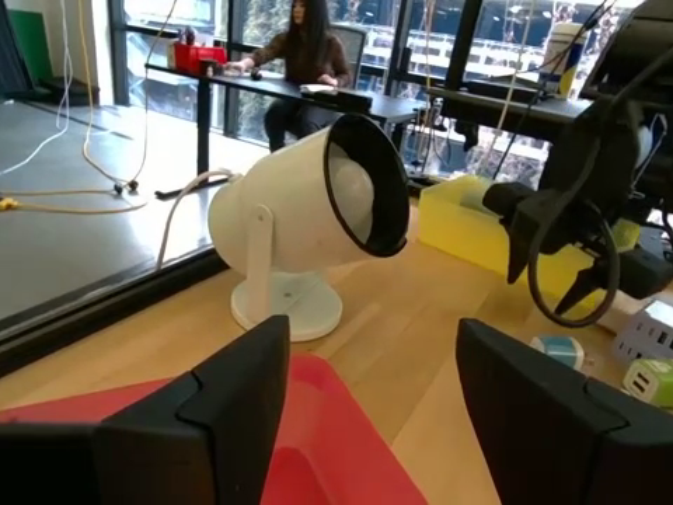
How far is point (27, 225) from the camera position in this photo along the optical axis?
2.414 meters

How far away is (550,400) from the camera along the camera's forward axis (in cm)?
6.8

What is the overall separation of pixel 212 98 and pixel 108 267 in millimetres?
1338

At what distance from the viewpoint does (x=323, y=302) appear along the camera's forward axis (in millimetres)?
440

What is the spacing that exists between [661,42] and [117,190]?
3.170m

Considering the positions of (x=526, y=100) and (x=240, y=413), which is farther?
(x=526, y=100)

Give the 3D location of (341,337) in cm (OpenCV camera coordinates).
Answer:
(0.4, 7.6, 40.8)

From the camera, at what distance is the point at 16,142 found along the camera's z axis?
3579mm

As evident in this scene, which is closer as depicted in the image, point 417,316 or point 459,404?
point 459,404

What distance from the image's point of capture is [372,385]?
1.174 feet

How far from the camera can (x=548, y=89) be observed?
1390 mm

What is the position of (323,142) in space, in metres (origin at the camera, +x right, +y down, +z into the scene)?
(-0.009, -0.076, 0.313)

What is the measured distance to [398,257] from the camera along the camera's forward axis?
1.896ft

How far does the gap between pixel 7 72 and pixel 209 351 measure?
15.571ft

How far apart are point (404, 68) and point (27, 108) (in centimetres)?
400.0

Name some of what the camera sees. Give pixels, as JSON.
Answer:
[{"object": "person", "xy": [303, 41]}]

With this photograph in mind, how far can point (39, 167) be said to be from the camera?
10.370 feet

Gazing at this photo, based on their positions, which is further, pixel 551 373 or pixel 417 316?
pixel 417 316
